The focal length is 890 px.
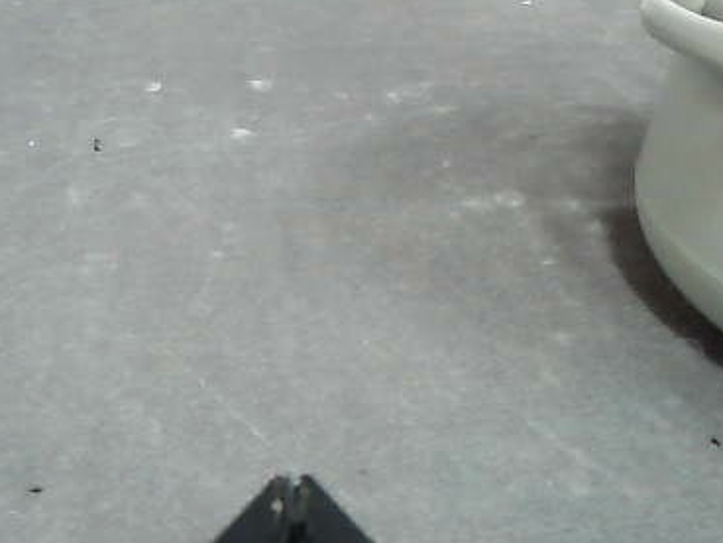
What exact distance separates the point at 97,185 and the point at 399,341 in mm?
177

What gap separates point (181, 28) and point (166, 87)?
10.2cm

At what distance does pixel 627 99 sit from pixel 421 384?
0.30 m

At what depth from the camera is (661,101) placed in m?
0.36

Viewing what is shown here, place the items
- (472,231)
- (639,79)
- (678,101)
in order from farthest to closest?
(639,79)
(472,231)
(678,101)

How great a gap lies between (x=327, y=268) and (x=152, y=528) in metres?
0.15

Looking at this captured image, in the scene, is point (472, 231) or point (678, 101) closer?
point (678, 101)

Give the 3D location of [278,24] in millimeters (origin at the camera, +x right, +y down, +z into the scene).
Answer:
(-58, -170, 627)

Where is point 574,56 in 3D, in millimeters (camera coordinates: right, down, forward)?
(136, -138, 600)

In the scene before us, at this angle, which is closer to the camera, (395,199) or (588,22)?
(395,199)

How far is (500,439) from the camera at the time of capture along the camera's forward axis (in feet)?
0.97

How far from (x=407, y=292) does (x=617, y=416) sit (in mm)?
96

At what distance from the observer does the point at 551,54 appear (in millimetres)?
601

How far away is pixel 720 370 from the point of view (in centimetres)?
33.3

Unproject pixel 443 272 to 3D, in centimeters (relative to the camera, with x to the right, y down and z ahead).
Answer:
(3.4, 0.1, 37.6)

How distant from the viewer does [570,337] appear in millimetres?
345

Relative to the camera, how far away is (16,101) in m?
0.49

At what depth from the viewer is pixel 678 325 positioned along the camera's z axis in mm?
356

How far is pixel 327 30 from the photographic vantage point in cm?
62.3

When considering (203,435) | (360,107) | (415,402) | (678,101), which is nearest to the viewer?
(203,435)

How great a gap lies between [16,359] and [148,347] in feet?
0.15

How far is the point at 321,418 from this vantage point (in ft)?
0.97
